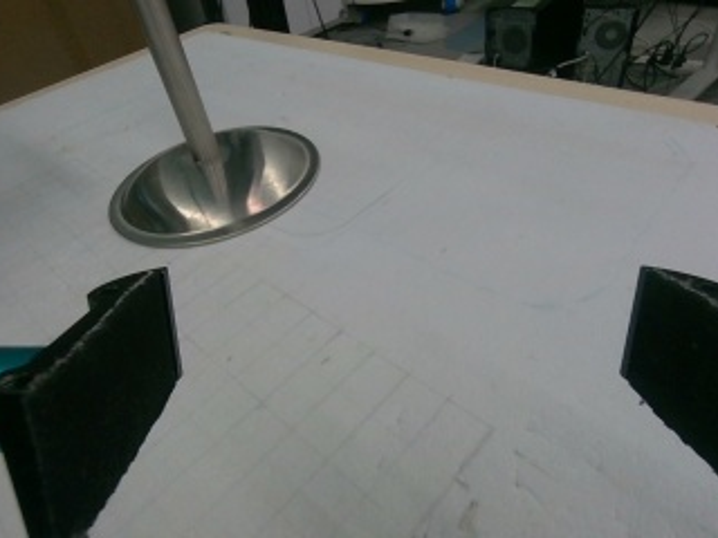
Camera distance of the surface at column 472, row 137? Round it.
34 cm.
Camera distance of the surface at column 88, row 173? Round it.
38 cm.
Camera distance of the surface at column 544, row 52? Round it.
154 cm.
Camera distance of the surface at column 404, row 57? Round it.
47 cm.
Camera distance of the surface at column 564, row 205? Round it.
27 cm.
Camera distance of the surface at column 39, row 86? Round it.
163 cm.
